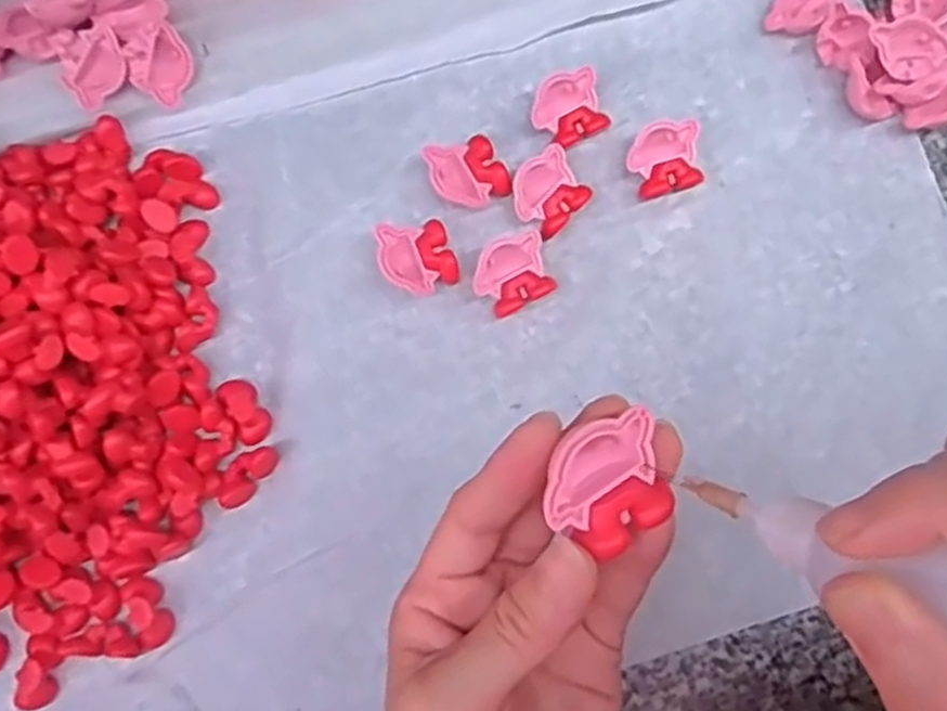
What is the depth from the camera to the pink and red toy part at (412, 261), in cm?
39.5
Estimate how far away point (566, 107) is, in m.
0.402
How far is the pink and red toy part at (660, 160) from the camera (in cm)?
40.8
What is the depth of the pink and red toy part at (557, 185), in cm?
40.4
